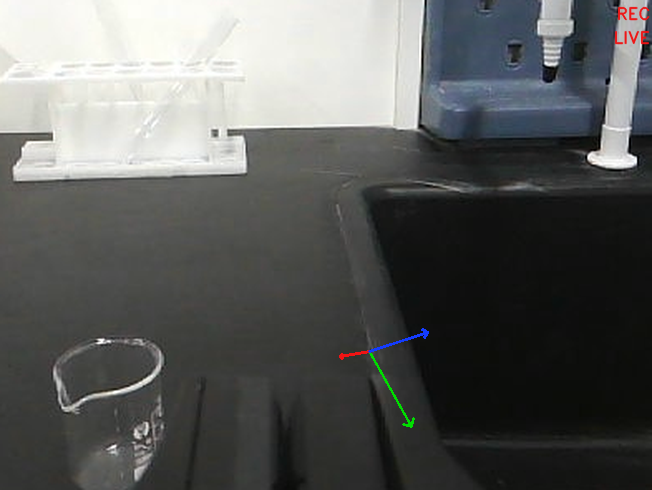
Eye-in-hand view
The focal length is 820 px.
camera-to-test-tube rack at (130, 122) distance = 78 cm
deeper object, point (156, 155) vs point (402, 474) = Point (156, 155)
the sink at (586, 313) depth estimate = 80 cm
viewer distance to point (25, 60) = 88 cm
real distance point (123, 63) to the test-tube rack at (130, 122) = 6 cm
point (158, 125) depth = 79 cm
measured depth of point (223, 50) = 89 cm
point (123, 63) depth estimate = 80 cm
